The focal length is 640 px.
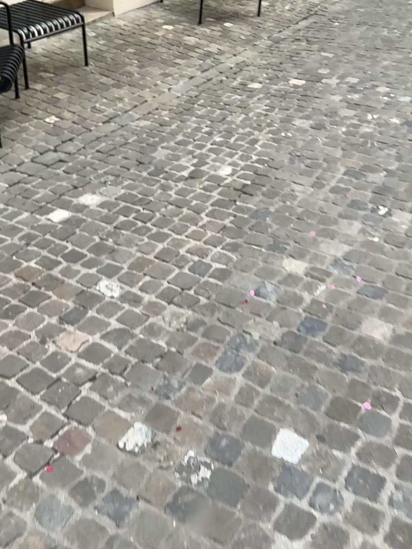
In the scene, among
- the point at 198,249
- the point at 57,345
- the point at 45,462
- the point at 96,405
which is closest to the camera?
the point at 45,462

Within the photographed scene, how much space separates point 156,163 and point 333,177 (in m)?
0.93

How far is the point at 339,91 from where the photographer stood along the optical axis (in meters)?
4.35

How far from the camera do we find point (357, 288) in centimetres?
245

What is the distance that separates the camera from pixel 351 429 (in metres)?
1.89

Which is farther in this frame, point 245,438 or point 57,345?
point 57,345

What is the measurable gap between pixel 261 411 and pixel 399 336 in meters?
0.60

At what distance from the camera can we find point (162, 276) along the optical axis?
8.30 ft

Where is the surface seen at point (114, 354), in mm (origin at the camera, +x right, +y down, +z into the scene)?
(-307, 268, 2165)

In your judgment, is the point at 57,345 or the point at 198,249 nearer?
the point at 57,345

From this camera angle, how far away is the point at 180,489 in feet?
5.67

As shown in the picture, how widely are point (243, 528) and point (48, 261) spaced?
1.40 meters

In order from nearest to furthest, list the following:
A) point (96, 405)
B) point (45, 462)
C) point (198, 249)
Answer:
point (45, 462), point (96, 405), point (198, 249)

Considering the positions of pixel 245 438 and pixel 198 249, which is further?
pixel 198 249

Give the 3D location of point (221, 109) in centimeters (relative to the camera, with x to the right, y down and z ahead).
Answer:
(10, -106, 406)

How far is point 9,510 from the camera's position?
5.50 ft

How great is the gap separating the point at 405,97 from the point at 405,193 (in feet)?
4.75

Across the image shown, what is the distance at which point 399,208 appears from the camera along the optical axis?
2972mm

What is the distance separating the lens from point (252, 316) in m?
2.33

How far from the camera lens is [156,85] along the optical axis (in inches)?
174

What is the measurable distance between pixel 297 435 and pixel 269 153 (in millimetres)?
1968

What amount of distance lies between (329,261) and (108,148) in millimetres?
1562

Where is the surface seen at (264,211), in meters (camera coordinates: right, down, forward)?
(0.27, -0.29, 2.96)
